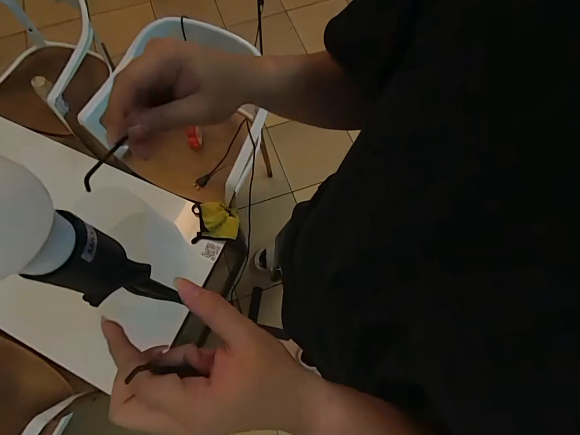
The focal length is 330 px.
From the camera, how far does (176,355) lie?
0.251m

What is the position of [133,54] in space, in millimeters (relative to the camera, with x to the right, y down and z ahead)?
(-522, -542, 1043)

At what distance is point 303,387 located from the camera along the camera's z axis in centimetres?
25.9

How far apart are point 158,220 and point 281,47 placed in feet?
3.572

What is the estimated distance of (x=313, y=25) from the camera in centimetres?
150.1

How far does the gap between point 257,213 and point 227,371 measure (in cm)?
145.8

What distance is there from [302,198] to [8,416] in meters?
1.409

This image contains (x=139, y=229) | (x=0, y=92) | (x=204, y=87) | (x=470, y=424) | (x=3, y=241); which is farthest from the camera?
(x=0, y=92)

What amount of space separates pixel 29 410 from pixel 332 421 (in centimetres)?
131.3

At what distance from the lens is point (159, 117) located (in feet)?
0.828

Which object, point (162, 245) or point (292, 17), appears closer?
point (162, 245)

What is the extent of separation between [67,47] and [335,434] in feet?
6.113

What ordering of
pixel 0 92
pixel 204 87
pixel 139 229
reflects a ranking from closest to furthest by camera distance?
pixel 204 87, pixel 139 229, pixel 0 92

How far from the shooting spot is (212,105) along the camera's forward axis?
27.2cm

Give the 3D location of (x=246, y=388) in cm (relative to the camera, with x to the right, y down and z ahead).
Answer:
(-3.1, 11.8, 23.5)

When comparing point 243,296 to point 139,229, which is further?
point 243,296

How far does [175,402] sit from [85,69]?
166.2 centimetres

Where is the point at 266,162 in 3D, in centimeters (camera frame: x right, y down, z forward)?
(-12.7, -28.5, 170.0)

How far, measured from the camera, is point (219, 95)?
10.78 inches

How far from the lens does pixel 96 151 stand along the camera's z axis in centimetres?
133.4

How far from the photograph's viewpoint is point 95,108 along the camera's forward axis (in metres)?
1.043

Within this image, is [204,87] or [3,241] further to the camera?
[204,87]

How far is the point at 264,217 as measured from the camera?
169.4 centimetres
